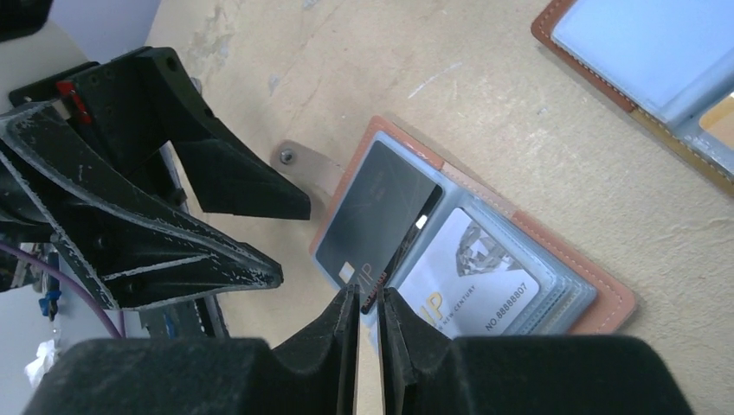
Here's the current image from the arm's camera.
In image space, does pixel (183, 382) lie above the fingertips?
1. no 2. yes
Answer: 1
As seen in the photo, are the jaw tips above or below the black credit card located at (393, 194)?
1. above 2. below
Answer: 2
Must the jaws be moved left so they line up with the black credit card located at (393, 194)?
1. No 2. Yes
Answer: 1
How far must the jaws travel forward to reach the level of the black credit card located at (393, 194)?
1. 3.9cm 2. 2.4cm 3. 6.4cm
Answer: 3
